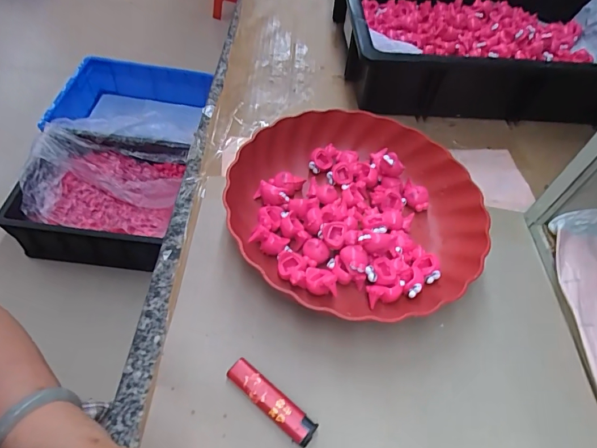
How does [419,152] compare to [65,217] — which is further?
[65,217]

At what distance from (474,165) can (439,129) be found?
7.0cm

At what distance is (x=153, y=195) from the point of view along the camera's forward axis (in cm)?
125.2

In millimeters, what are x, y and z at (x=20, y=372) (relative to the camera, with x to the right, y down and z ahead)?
(-207, 110, 307)

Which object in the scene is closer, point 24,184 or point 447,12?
point 447,12

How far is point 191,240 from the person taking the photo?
1.334 feet

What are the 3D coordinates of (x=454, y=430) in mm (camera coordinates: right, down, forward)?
(124, 164, 328)

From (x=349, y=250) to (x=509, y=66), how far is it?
314mm

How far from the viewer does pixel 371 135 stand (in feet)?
1.60

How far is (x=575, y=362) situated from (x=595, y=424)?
0.159ft

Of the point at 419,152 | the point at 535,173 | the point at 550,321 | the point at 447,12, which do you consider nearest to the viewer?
the point at 550,321

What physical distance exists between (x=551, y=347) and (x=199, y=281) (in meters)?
0.32

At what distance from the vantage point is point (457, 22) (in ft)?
2.20

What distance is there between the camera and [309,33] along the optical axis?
735 millimetres

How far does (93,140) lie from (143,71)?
45.5cm

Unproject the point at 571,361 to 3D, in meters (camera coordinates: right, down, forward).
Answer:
(0.237, 0.120, 0.359)

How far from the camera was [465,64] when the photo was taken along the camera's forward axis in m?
0.47

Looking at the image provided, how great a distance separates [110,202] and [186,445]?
1.08 meters

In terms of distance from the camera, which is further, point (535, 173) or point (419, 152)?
point (535, 173)

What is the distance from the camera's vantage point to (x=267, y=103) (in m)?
0.54

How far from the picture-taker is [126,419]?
1.009ft

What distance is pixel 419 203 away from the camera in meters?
0.44

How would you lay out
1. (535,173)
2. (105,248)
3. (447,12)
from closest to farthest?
(535,173)
(447,12)
(105,248)
